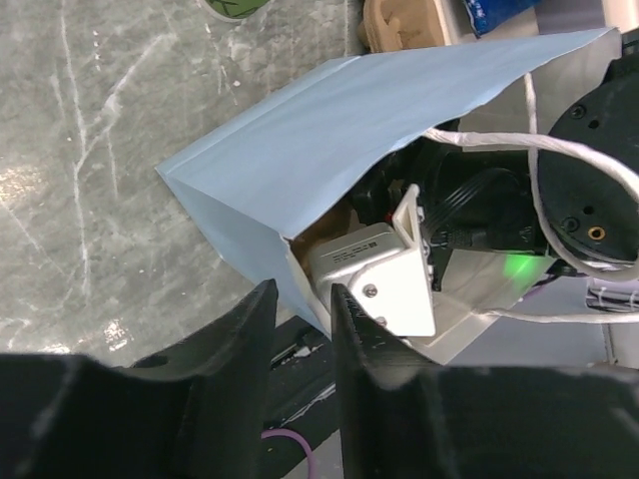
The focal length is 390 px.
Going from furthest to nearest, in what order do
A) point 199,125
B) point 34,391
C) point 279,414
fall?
point 279,414 > point 199,125 > point 34,391

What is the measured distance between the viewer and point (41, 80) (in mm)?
313

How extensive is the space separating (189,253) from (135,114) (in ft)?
0.443

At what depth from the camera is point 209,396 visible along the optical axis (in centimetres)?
6.0

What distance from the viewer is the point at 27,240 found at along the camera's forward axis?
0.311 m

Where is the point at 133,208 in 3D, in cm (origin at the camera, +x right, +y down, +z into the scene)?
(-16.8, -2.8, 35.3)

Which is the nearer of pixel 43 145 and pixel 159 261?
pixel 43 145

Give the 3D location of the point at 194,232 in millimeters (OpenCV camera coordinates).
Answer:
(-122, -6, 383)

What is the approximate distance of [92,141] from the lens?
1.096ft

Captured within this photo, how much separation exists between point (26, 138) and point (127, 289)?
0.478 feet

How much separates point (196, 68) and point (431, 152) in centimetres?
27.7

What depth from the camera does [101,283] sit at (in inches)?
13.41

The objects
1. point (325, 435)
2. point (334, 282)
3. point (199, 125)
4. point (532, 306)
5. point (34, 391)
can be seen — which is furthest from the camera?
point (532, 306)

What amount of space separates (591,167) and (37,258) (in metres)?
0.371

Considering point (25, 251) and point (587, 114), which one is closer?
point (587, 114)

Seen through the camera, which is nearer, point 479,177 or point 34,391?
point 34,391

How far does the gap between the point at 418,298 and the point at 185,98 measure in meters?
0.311

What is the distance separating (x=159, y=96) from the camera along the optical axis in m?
0.362

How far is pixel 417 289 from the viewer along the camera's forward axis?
6.65 inches

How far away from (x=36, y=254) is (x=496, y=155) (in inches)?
13.55

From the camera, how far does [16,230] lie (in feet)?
1.007

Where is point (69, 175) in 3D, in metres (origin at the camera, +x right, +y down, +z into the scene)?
(-0.210, -0.053, 0.325)

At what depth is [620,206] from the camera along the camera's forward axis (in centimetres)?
11.8
